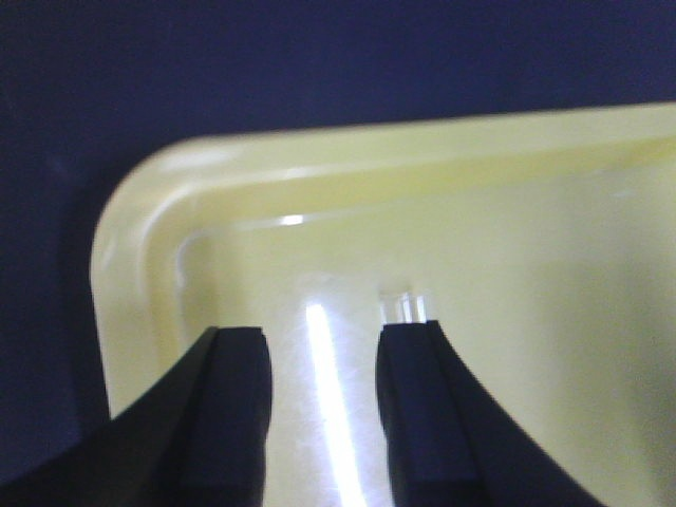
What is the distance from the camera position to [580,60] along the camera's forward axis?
0.279 metres

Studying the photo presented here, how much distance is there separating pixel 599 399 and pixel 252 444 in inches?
9.48

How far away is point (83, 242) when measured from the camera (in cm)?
18.9

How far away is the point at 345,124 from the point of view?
22.9cm

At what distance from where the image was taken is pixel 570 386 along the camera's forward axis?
25.6 cm

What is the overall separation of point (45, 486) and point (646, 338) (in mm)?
295

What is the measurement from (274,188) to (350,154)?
0.103 ft

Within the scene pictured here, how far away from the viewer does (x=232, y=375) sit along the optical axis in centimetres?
9.0

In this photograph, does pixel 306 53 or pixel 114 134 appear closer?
pixel 114 134

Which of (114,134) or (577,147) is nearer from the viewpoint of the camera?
(114,134)

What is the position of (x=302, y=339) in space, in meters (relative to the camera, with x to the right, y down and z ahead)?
(-0.010, 0.045, 0.213)

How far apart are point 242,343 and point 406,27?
193 millimetres

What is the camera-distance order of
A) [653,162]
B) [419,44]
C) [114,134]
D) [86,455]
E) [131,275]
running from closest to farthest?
[86,455]
[131,275]
[114,134]
[419,44]
[653,162]

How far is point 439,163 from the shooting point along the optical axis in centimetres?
20.9

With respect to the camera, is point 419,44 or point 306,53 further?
point 419,44

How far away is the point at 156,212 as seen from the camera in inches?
6.68

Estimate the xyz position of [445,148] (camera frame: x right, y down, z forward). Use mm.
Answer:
(47, -33, 209)

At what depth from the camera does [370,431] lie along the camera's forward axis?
8.64 inches

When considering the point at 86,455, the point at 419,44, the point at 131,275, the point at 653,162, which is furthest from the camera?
the point at 653,162

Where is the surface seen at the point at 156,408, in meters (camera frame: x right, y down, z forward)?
(-0.025, 0.027, 0.078)

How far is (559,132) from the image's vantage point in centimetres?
22.9

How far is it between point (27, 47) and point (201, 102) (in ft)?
0.205

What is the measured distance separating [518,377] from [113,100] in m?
0.213
